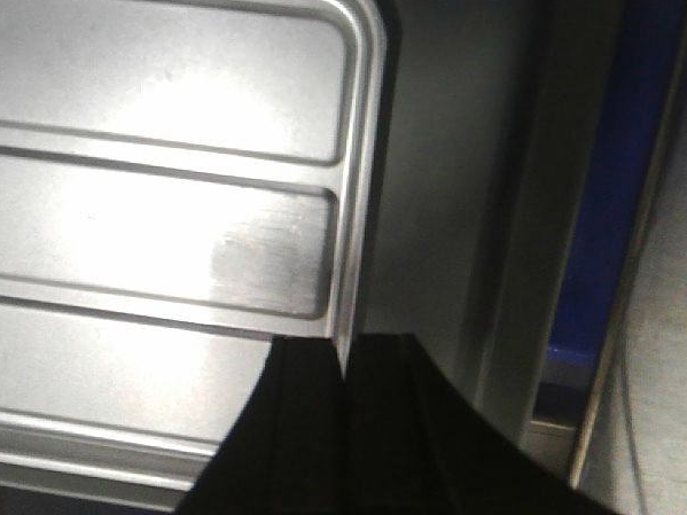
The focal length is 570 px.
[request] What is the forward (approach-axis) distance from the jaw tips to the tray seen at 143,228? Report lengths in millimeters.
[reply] 47
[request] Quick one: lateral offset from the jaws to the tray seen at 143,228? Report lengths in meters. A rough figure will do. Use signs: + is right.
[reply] -0.05
